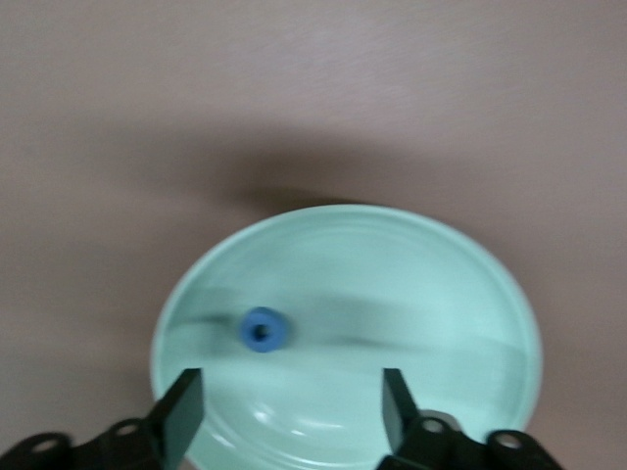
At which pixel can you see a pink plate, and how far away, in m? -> not found
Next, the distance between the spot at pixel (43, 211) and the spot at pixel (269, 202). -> 0.120 m
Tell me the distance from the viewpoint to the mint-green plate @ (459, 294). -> 0.200 m
